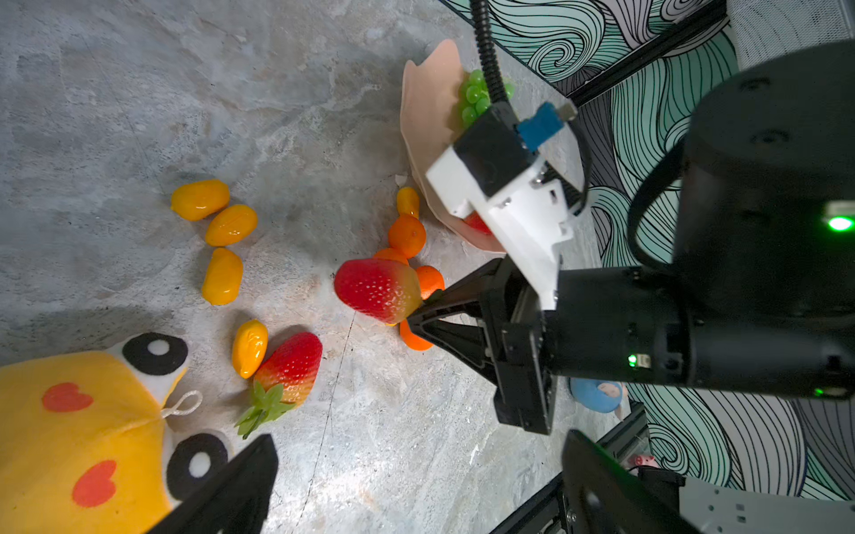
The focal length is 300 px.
Figure out whether the strawberry located at x=283, y=381 lies left or right of the hand. Format: JSON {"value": "left"}
Sideways, where's the yellow plush compared to the fingertips, in mm? Format: JSON Positive means right. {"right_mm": -138}
How far should the fingers shift up or down, in the wrist frame, to be in line with the yellow plush, in mm? Format: JSON Count down as positive. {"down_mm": 29}
the depth at the yellow plush, in mm? Format: JSON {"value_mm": 124}
